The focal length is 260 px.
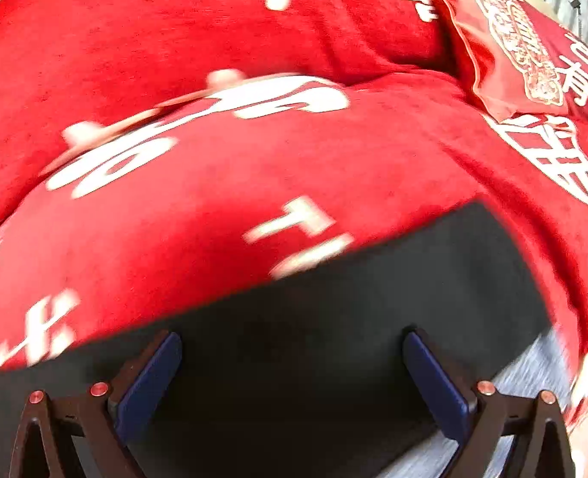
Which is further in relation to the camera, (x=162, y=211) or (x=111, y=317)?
(x=162, y=211)

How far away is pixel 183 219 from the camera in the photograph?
0.516ft

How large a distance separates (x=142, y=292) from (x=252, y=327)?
0.067 m

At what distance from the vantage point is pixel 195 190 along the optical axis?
0.174m

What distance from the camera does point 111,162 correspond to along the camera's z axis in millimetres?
223

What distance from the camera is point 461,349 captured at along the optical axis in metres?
0.097

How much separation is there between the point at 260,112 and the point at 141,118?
15.7 centimetres

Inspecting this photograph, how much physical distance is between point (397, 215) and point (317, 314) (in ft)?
0.267

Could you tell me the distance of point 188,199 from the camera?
0.168 meters

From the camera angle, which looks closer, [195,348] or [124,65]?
[195,348]

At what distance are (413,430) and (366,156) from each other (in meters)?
0.181

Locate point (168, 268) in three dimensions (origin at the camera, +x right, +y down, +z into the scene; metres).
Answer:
(-0.069, 0.015, 0.134)

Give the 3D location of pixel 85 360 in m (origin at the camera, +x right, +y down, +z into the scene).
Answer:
(-0.114, 0.063, 0.098)

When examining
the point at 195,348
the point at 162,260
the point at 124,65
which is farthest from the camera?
the point at 124,65

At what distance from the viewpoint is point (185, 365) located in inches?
4.02

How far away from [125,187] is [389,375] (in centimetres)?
23.0

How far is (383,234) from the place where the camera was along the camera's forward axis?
5.67 inches

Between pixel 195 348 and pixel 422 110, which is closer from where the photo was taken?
pixel 195 348

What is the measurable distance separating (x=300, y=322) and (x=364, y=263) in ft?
0.140

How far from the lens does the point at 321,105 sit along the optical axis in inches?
9.74

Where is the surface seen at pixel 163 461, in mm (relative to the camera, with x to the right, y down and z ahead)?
(-58, 97, 74)

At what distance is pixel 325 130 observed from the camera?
0.710 feet

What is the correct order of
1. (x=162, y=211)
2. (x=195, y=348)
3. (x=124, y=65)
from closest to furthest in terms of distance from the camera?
(x=195, y=348)
(x=162, y=211)
(x=124, y=65)
